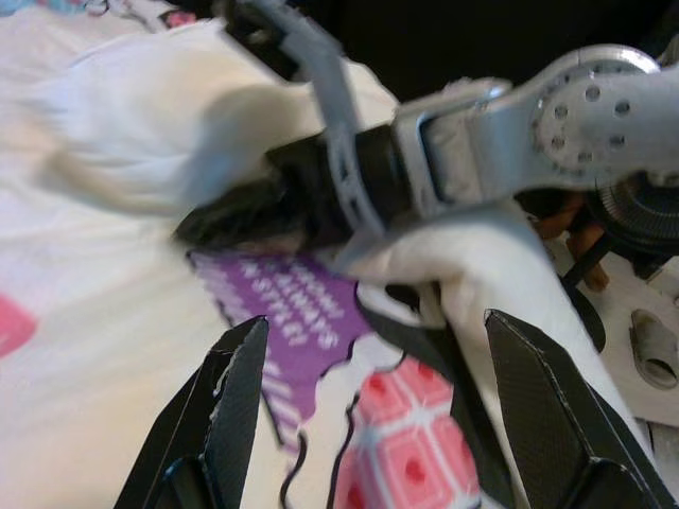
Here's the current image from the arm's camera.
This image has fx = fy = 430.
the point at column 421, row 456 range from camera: 18 centimetres.
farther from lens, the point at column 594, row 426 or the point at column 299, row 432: The point at column 299, row 432.
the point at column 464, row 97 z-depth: 20 centimetres.
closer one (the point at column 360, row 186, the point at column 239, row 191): The point at column 360, row 186.
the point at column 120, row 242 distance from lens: 24 centimetres.
